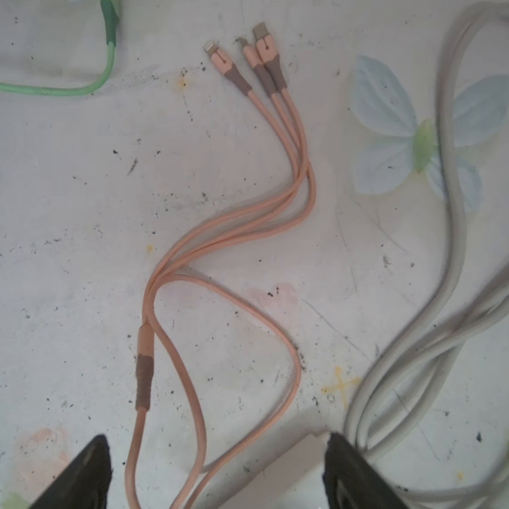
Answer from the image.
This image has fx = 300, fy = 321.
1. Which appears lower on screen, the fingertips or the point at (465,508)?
the point at (465,508)
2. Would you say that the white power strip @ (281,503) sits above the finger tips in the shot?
no
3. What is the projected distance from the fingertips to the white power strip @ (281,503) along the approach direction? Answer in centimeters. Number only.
3.6
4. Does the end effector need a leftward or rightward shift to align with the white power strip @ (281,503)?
right
